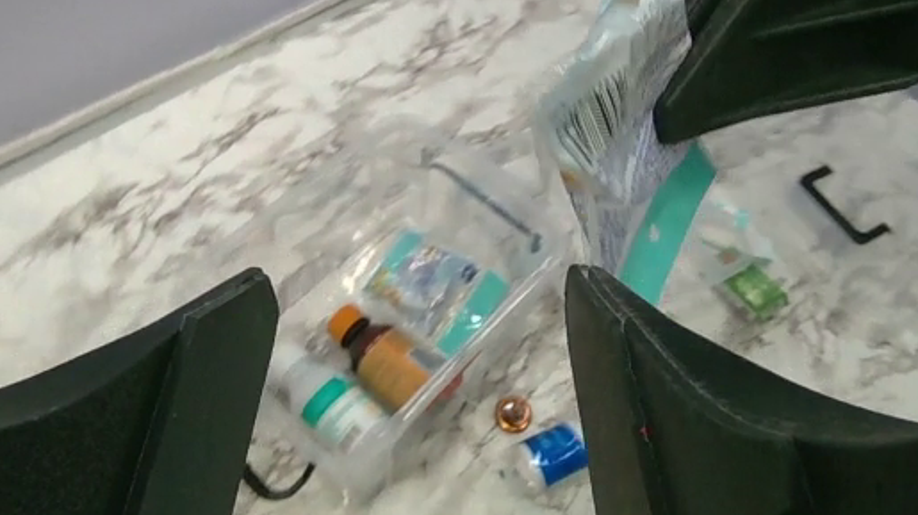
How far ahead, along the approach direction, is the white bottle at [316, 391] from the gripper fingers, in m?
0.118 m
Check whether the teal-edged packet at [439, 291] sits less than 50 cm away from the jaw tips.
yes
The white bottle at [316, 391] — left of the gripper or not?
yes
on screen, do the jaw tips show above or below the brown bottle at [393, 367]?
above
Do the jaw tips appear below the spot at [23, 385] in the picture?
no
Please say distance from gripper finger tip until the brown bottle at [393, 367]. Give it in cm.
34.7 cm
